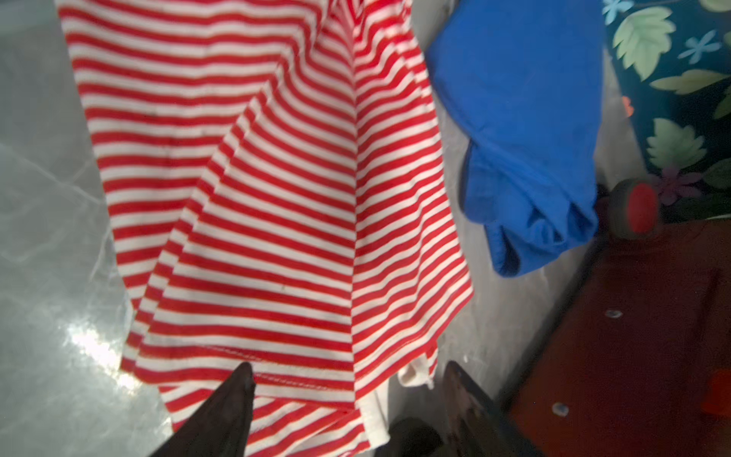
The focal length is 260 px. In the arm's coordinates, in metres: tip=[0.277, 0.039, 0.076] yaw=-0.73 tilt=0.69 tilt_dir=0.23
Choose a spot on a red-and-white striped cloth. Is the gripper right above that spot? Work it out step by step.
Red-and-white striped cloth: pixel (277, 198)
Going straight down, the gripper lands at: (309, 338)
Offset right in the image ≈ -0.019 m
Offset up in the image ≈ 0.070 m
Image right, in the arm's axes = (cos(yaw), sin(yaw)) = (cos(-0.73), sin(-0.73)) = (0.745, -0.667)
Image up, in the arm's axes = (-sin(yaw), cos(yaw)) = (0.667, 0.745)
Move = offset right × image right + offset up × image up = -0.019 × (0.745, -0.667) + 0.070 × (0.667, 0.745) = (0.033, 0.065) m
New position = tip + move = (0.277, 0.039) + (0.033, 0.065) = (0.310, 0.104) m
Length of the move = √(0.033² + 0.065²) = 0.073 m
Lined up (within 0.02 m)? 0.073 ≥ 0.02, so no
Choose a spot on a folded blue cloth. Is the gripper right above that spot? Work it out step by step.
Folded blue cloth: pixel (522, 118)
Going straight down, the gripper lands at: (309, 338)
Offset right in the image ≈ 0.178 m
Offset up in the image ≈ 0.149 m
Image right, in the arm's axes = (cos(yaw), sin(yaw)) = (cos(-0.73), sin(-0.73)) = (0.745, -0.667)
Image up, in the arm's axes = (-sin(yaw), cos(yaw)) = (0.667, 0.745)
Move = offset right × image right + offset up × image up = 0.178 × (0.745, -0.667) + 0.149 × (0.667, 0.745) = (0.232, -0.008) m
New position = tip + move = (0.277, 0.039) + (0.232, -0.008) = (0.509, 0.031) m
Length of the move = √(0.232² + (-0.008)²) = 0.232 m
Lined up (within 0.02 m)? 0.232 ≥ 0.02, so no
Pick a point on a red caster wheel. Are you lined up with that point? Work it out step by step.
Red caster wheel: pixel (640, 210)
Going straight down, the gripper lands at: (309, 338)
Offset right in the image ≈ 0.310 m
Offset up in the image ≈ 0.081 m
Image right, in the arm's axes = (cos(yaw), sin(yaw)) = (cos(-0.73), sin(-0.73)) = (0.745, -0.667)
Image up, in the arm's axes = (-sin(yaw), cos(yaw)) = (0.667, 0.745)
Move = offset right × image right + offset up × image up = 0.310 × (0.745, -0.667) + 0.081 × (0.667, 0.745) = (0.285, -0.146) m
New position = tip + move = (0.277, 0.039) + (0.285, -0.146) = (0.562, -0.107) m
Length of the move = √(0.285² + (-0.146)²) = 0.320 m
Lined up (within 0.02 m)? 0.320 ≥ 0.02, so no
